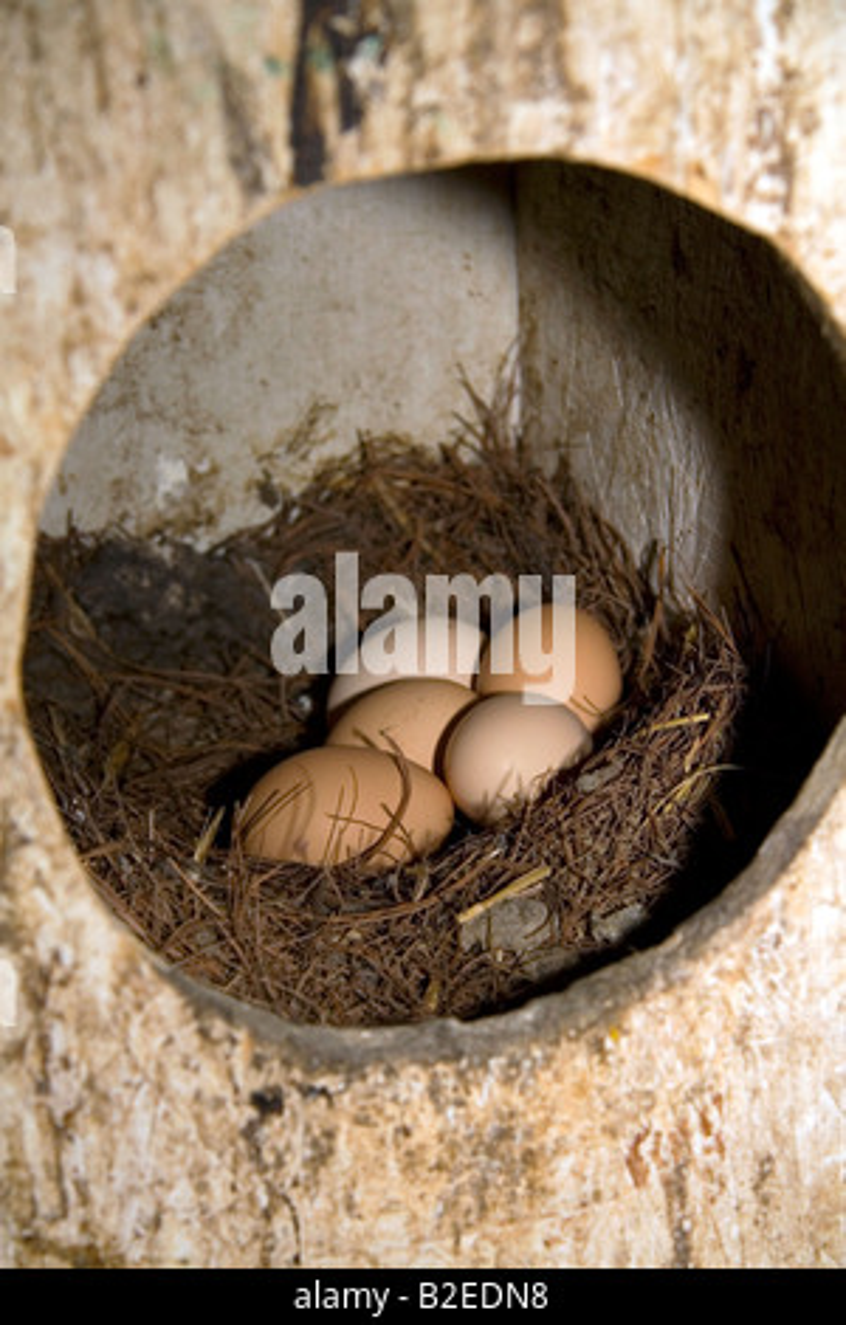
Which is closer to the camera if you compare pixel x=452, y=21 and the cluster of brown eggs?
That would be pixel x=452, y=21.
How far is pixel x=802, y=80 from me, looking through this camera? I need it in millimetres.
506 mm, roughly.
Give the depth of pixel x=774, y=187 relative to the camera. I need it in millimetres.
It's 510 mm away.
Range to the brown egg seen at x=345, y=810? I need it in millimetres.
It's about 627 mm away.
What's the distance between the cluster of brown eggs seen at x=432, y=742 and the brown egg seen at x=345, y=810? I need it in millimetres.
43 mm or so.
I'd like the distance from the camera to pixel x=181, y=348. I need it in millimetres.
750 mm or so.
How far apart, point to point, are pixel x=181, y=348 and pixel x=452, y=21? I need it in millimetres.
Looks like 275 mm.
